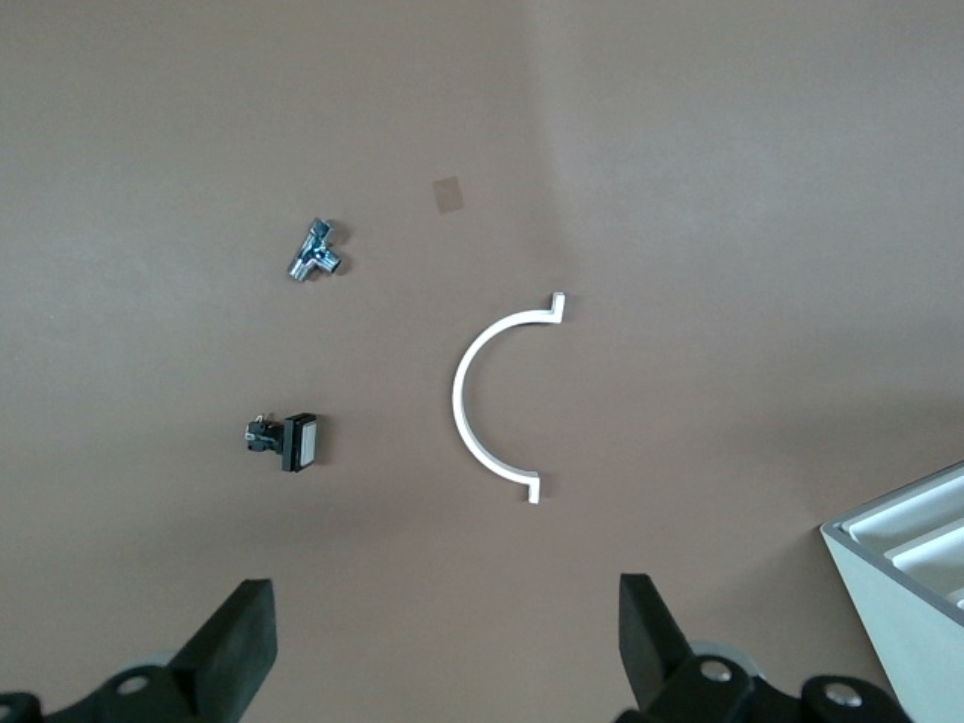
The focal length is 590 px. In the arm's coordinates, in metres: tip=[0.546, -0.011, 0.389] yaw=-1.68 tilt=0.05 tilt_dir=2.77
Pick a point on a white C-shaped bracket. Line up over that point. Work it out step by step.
White C-shaped bracket: pixel (550, 315)
Spot straight below the gripper: (481, 377)
Error right in the picture: about 0.064 m
Error up in the picture: about 0.058 m
Picture right, in the arm's axes = (cos(yaw), sin(yaw)) = (cos(-1.68), sin(-1.68)) = (-0.109, -0.994)
Picture up, in the arm's axes = (-sin(yaw), cos(yaw)) = (0.994, -0.109)
Move = error right * picture right + error up * picture up = 0.064 * (-0.109, -0.994) + 0.058 * (0.994, -0.109) = (0.051, -0.070) m
Goal = tip + move = (0.546, -0.011) + (0.051, -0.070) = (0.597, -0.081) m
Length of the move = sqrt(0.051^2 + (-0.070)^2) = 0.087 m
Lined up already (within 0.02 m)? 0.087 >= 0.02, so no
